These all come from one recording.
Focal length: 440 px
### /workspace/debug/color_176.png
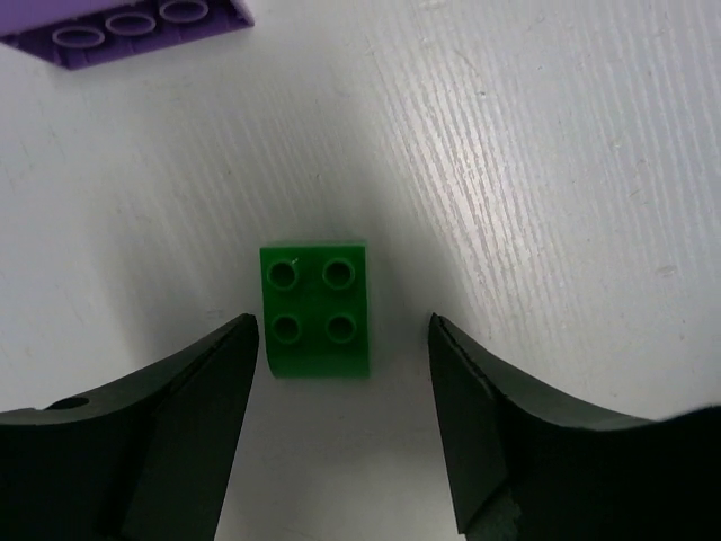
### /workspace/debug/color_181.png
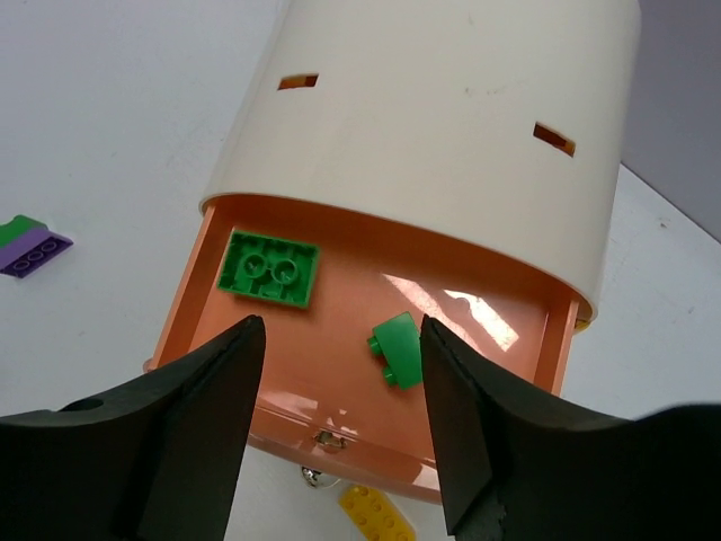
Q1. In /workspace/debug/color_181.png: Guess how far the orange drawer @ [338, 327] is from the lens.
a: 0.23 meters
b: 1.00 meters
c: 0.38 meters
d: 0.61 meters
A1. a

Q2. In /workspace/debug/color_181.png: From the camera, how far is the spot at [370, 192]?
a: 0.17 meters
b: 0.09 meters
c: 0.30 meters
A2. a

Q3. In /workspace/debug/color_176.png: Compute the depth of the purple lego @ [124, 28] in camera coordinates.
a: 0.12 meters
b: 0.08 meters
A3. a

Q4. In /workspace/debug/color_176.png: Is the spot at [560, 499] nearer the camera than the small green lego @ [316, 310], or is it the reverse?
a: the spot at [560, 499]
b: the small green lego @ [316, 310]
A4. a

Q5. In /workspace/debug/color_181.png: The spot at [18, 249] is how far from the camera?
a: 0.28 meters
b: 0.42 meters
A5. b

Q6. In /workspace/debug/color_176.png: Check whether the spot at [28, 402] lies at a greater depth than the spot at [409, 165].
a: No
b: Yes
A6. b

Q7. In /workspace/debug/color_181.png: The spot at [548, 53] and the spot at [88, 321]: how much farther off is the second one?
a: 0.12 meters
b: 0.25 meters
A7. b

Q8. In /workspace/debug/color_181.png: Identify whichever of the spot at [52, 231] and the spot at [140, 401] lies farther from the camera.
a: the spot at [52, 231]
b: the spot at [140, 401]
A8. a

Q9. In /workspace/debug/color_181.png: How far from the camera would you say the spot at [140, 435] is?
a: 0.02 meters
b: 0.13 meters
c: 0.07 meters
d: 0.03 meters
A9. c

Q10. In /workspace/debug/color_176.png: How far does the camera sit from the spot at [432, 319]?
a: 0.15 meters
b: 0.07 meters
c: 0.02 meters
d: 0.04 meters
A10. a

